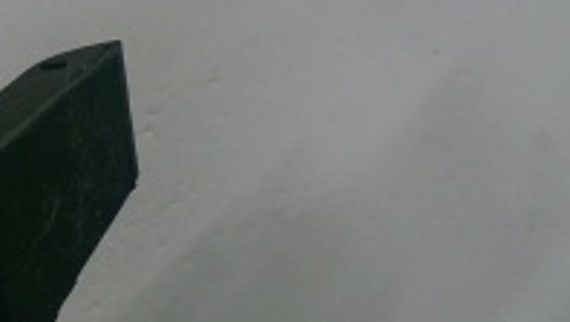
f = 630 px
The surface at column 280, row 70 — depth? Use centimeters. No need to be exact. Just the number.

16

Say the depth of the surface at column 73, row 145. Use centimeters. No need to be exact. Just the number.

9

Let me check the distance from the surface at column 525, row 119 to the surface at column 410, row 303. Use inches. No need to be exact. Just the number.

2

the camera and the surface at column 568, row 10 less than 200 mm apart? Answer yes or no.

yes

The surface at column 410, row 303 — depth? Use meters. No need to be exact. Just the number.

0.14

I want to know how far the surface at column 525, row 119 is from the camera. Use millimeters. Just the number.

152

